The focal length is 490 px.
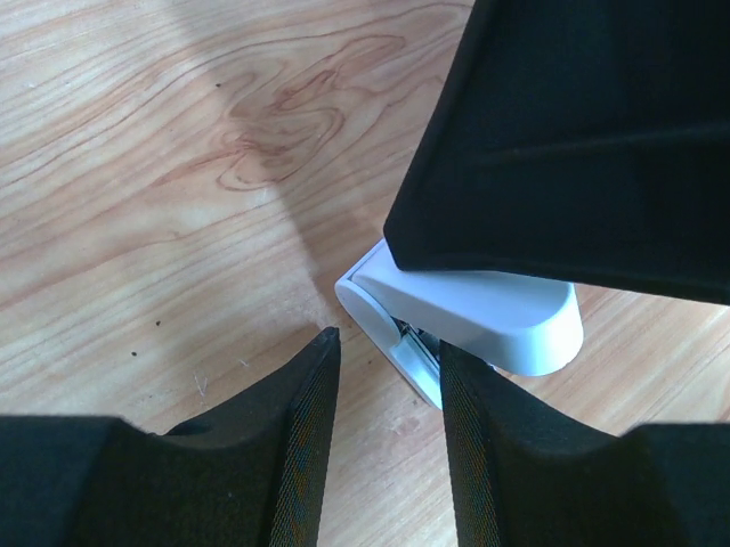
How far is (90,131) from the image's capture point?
0.453 ft

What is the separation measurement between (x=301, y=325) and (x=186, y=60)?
8.6 centimetres

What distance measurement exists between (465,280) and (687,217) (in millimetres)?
50

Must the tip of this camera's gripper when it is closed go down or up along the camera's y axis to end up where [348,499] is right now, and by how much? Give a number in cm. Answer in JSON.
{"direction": "down", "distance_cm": 5.3}

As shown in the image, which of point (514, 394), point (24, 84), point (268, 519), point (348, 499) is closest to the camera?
point (268, 519)

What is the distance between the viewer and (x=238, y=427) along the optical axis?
0.077 meters

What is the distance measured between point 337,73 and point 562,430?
0.133 meters

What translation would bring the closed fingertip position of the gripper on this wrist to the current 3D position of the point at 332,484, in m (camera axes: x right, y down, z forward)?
(-0.017, 0.047, 0.007)

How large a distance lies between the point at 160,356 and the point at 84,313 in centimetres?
2.2

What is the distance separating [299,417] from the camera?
0.088 m

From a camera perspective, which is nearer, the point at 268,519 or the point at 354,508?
the point at 268,519

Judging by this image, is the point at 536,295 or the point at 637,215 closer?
the point at 637,215

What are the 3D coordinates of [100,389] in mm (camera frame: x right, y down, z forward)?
(-71, 31, 136)

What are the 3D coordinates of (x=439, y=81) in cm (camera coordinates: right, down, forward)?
(2.7, -6.9, 17.7)

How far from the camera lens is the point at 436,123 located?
0.094 m

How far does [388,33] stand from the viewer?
171mm

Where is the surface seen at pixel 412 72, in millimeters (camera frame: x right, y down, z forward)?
(17, -71, 173)

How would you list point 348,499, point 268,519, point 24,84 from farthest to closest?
point 348,499
point 24,84
point 268,519

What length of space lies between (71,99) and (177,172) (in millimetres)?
32

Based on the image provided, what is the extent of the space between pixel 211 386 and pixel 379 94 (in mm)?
109

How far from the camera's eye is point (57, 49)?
5.37 inches

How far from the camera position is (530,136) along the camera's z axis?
3.32 inches

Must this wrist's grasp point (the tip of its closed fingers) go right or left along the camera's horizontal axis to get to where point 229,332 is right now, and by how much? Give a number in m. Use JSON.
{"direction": "left", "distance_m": 0.047}

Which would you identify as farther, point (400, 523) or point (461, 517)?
point (400, 523)

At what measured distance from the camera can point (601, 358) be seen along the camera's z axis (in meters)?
0.197

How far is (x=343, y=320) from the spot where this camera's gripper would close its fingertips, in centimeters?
1.8

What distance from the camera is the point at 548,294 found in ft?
0.335
